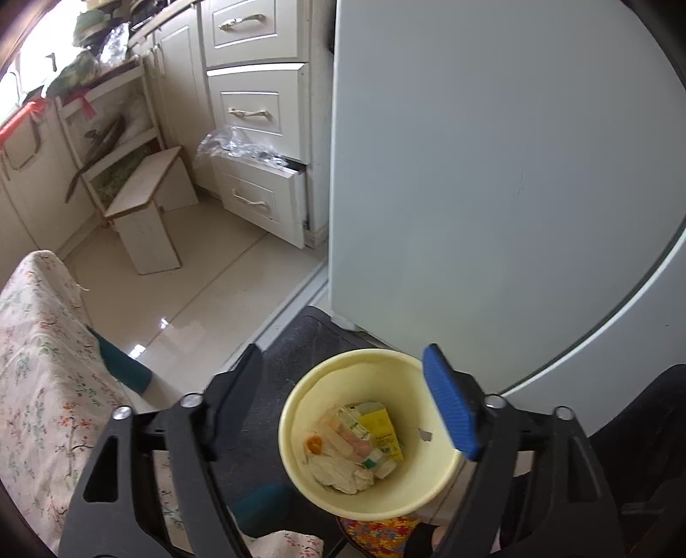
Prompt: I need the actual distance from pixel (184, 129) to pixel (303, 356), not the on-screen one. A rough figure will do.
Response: About 805 millimetres.

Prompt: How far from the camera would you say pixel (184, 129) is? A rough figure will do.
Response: About 661 millimetres.

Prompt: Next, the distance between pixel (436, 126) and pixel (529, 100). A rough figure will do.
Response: About 90 millimetres.

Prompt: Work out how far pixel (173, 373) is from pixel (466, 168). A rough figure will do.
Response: About 693 millimetres.

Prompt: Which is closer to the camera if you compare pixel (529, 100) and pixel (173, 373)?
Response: Pixel (529, 100).

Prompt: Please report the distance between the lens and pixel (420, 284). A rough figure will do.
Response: About 344 millimetres.

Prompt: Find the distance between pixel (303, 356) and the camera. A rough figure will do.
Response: About 563 millimetres.

